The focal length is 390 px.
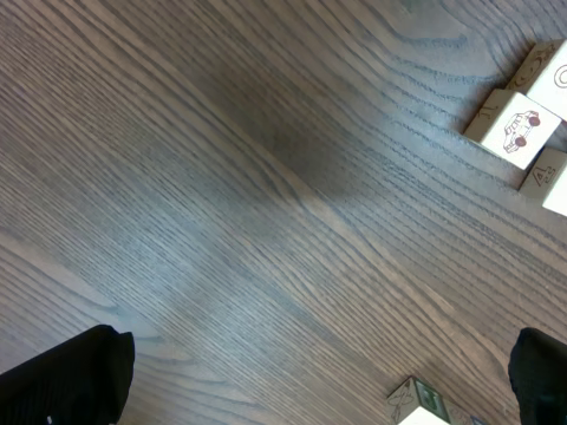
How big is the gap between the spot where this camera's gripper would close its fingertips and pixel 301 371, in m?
0.215

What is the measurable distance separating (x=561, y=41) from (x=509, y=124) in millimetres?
44

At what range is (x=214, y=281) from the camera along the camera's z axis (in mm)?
271

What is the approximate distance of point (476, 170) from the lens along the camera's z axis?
22.7 cm

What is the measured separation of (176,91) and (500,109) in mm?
179

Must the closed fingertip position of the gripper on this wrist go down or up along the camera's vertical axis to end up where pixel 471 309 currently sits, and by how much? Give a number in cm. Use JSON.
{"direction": "down", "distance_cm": 3.4}

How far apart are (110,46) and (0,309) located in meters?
0.214

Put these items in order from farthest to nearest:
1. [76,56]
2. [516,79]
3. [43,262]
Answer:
[43,262] > [76,56] > [516,79]

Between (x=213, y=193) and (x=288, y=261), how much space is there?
67 millimetres

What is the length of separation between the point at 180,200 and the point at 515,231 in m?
0.218

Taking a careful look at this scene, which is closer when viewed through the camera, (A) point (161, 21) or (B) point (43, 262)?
(A) point (161, 21)

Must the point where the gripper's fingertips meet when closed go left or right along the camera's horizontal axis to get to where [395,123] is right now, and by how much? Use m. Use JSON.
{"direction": "right", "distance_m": 0.061}

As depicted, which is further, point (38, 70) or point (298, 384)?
point (298, 384)

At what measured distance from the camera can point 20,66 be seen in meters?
0.234

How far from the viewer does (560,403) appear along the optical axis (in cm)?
7.3

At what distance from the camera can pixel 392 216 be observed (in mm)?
242

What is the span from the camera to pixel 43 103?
24.0cm

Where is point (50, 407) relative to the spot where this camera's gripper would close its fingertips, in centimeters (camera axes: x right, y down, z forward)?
(-4.8, 0.2, -2.3)

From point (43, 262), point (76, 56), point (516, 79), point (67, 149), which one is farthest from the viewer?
point (43, 262)

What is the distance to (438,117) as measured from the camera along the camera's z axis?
0.718 ft

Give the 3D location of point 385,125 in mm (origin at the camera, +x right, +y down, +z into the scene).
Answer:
(61, -51, 224)

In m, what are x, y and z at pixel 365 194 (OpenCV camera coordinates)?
(0.052, -0.011, 0.239)

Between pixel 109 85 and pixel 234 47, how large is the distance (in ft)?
0.257

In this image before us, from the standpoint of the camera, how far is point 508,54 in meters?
0.204

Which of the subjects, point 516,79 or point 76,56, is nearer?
point 516,79

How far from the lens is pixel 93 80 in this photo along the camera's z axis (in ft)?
0.762

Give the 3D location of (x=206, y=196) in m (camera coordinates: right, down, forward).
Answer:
(-0.049, -0.010, 0.250)
